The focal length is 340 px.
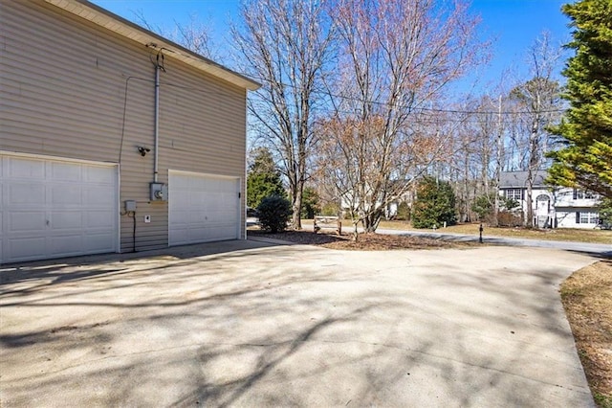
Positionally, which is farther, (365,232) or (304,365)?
(365,232)

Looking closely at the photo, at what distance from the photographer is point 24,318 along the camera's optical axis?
3.36 metres

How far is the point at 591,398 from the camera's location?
2428 mm

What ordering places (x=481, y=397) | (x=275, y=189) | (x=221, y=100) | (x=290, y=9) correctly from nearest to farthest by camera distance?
(x=481, y=397)
(x=221, y=100)
(x=290, y=9)
(x=275, y=189)

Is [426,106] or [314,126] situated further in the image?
[314,126]

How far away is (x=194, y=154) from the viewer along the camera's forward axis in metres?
9.43

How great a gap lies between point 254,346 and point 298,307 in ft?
3.71

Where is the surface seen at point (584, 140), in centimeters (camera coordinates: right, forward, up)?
(643, 773, 147)

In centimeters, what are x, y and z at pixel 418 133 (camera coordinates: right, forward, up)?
(393, 1172, 246)

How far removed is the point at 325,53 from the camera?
15.0m

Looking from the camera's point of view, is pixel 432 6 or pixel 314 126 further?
pixel 314 126

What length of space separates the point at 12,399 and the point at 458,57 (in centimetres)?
1356

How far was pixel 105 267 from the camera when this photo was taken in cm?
598

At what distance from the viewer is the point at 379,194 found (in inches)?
484

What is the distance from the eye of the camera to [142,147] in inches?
320

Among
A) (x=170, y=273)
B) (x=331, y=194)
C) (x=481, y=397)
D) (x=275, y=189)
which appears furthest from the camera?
(x=275, y=189)

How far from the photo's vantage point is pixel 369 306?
13.7 feet

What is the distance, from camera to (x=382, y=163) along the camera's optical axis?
11.1m

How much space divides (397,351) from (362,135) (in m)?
8.43

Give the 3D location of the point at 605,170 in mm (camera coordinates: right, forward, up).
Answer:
(6409, 7164, 726)

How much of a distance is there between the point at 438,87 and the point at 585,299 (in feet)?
28.6

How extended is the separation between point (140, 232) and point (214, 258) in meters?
2.22

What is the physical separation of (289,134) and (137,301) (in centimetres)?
1267
